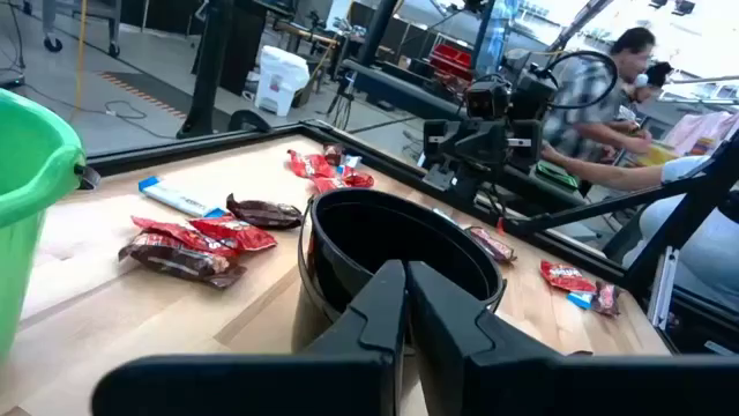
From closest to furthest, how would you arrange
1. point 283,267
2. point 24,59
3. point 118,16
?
point 283,267
point 24,59
point 118,16

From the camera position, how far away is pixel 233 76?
13.641 feet

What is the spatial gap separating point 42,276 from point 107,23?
5.423 meters

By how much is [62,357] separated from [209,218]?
170mm

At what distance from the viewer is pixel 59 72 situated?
9.241 ft

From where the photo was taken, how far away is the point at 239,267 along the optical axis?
0.344 meters

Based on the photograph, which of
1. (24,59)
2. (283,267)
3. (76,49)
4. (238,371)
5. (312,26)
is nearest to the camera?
(238,371)

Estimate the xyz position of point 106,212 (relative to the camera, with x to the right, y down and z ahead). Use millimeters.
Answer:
(-254, 0, 354)

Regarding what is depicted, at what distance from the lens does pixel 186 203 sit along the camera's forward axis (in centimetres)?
40.0

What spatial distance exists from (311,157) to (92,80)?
10.711ft

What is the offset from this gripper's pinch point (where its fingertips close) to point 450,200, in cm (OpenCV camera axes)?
(14.7, -4.1, 64.5)

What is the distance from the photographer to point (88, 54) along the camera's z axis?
3.459m

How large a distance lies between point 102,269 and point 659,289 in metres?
0.785

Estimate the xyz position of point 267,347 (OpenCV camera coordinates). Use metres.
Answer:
(-0.081, 0.104, 0.286)

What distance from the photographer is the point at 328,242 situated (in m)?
0.226

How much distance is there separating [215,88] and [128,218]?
2.682 meters

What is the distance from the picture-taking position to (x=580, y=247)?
75.6 cm

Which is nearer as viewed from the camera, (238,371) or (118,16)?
(238,371)

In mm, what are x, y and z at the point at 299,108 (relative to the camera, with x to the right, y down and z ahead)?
(-893, -1262, 4559)

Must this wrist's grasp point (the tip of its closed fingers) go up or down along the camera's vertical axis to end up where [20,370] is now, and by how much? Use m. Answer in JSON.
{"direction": "down", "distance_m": 0.071}

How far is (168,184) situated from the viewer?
1.423 ft

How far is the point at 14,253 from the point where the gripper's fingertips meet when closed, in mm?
165

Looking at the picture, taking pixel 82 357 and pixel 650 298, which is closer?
pixel 82 357

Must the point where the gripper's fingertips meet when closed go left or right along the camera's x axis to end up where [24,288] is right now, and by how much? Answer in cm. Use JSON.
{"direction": "left", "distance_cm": 18.3}

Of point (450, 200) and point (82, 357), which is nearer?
point (82, 357)

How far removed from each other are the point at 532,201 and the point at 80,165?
1039mm

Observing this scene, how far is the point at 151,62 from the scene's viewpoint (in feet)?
12.999
